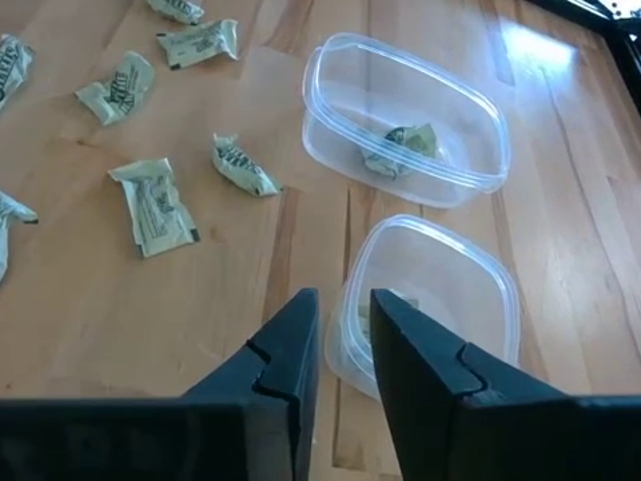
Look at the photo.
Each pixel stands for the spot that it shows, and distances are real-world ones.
1. Distance between point [410, 28] and point [158, 151] please
0.294m.
2. Please tell me the depth of point [184, 100] as seen from the camera.
0.279m.
3. For this image, determine the depth of point [433, 461].
0.071m.
4. Which has the lower depth value, point [158, 151] or point [206, 74]?
Point [158, 151].
5. Estimate the camera's range to point [410, 28].
0.424m.
6. Am I right that point [399, 420] is closer to the camera than point [536, 297], or not? Reply YES or NO.
YES.
